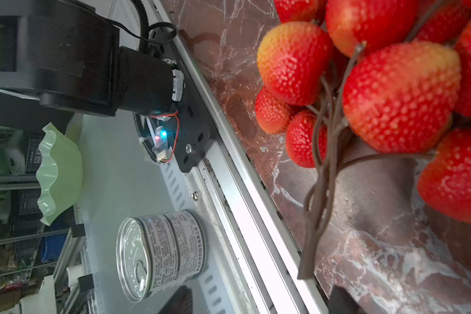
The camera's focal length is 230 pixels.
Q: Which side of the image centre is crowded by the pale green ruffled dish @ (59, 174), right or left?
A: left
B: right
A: A
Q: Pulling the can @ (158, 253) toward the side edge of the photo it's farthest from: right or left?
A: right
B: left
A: A
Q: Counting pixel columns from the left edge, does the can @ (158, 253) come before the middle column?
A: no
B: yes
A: B
